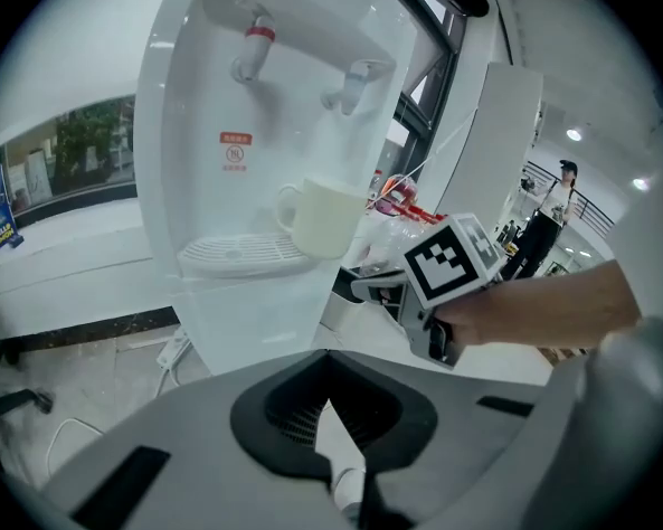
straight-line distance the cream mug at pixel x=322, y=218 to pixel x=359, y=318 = 67.3 centimetres
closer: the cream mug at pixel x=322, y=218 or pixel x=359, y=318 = The cream mug at pixel x=322, y=218
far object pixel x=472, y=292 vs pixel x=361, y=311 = Pixel x=361, y=311
